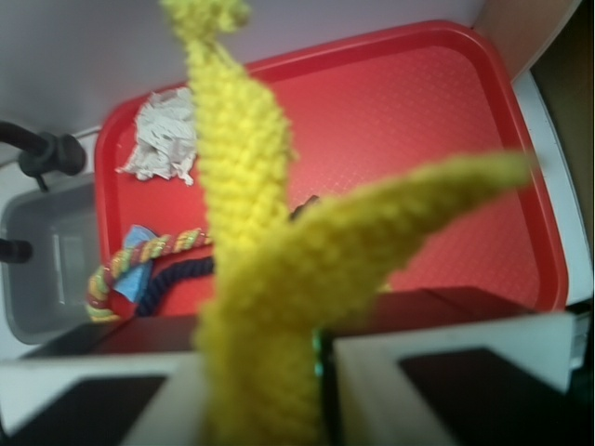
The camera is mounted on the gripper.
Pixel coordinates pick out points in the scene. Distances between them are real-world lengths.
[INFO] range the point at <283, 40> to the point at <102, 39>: 15.1 cm
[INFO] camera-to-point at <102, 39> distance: 22.8 cm
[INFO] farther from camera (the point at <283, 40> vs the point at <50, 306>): The point at <50, 306>
